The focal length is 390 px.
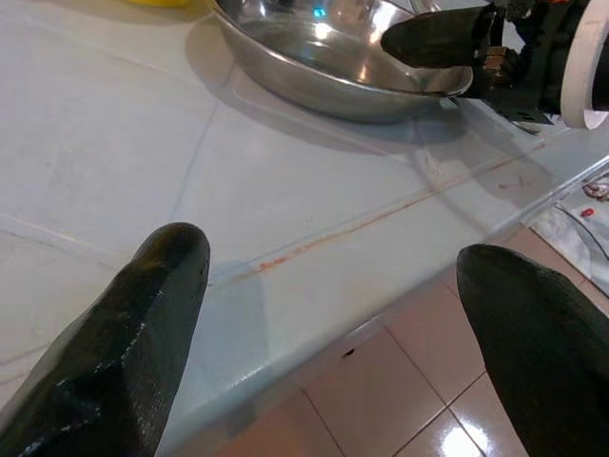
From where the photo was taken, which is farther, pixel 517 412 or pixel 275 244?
pixel 275 244

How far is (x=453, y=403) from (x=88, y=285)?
982 millimetres

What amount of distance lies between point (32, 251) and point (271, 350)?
75 mm

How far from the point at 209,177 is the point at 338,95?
0.082 metres

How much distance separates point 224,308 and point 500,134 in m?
0.215

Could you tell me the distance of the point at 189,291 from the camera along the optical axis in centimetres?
8.8

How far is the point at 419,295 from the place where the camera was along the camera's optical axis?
0.164 meters

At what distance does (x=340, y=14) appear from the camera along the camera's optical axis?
276 millimetres

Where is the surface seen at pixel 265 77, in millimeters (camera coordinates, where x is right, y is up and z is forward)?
(-22, 78, 205)

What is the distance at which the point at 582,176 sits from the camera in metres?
0.247

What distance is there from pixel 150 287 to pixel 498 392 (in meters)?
0.074

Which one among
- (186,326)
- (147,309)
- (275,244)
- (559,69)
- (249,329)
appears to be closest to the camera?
(147,309)

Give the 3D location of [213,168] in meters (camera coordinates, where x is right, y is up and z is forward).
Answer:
(-0.038, 0.023, 0.158)

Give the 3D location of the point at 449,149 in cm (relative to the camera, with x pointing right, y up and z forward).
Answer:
(8.1, 4.4, 21.9)

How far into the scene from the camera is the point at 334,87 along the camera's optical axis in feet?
0.623

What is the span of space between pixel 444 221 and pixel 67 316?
0.150 meters

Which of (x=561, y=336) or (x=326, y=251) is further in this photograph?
(x=326, y=251)

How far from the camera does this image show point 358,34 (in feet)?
0.904

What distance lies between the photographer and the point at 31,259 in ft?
0.363

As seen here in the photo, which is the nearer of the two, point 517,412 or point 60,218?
point 517,412

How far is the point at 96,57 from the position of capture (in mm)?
188

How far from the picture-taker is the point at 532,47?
0.620 feet

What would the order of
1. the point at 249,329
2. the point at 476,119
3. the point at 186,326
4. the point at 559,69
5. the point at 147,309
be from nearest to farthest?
the point at 147,309 → the point at 186,326 → the point at 249,329 → the point at 559,69 → the point at 476,119
